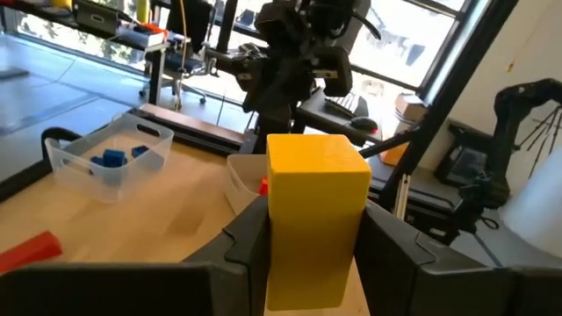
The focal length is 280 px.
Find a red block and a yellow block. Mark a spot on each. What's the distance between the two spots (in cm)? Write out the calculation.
Red block: at (39, 248), depth ≈ 38.8 cm
Yellow block: at (319, 171), depth ≈ 8.1 cm
Difference in the image plane ≈ 36.7 cm
Depth difference = 38.8 − 8.1 = 30.7 cm
Total distance = √(difference in the image plane² + depth difference²) = √(36.7² + 30.7²) = 47.8 cm
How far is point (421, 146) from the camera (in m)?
0.723
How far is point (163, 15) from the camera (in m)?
3.131
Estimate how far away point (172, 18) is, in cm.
282.6
